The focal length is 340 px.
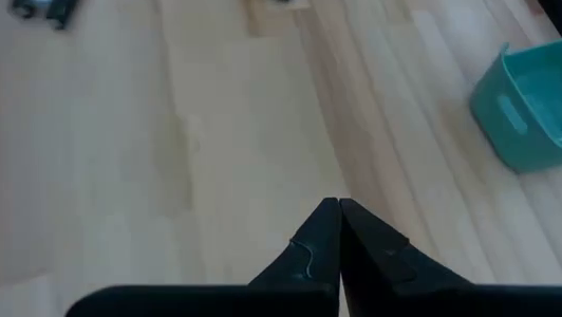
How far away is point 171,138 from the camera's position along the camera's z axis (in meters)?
0.262

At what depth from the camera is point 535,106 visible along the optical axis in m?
0.294

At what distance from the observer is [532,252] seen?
248 mm

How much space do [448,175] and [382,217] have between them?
6.7 centimetres

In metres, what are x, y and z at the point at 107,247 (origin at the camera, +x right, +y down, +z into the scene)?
(-0.113, 0.058, 0.231)

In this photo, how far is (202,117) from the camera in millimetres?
270

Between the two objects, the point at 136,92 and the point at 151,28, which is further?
the point at 151,28

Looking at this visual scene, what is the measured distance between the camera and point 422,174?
0.265m

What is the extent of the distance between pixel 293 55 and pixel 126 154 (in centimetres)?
15.6

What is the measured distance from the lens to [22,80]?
27.1 centimetres

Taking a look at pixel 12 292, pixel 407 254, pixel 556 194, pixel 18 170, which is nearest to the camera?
pixel 407 254

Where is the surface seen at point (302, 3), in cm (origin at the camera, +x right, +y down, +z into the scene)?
(2.1, -14.5, 32.0)

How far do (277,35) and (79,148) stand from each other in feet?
0.594

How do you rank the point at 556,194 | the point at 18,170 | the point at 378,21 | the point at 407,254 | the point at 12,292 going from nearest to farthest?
the point at 407,254
the point at 12,292
the point at 18,170
the point at 556,194
the point at 378,21

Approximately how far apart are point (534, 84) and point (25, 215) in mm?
423

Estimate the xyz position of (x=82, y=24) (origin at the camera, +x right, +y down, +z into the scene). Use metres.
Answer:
(-0.165, -0.112, 0.293)

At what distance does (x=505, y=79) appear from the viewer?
239 millimetres

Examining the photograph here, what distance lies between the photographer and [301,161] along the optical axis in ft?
0.859

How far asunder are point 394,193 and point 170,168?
0.167 m

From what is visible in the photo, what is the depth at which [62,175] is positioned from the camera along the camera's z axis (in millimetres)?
246

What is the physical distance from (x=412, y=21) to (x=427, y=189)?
169 mm

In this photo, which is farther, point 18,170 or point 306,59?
point 306,59
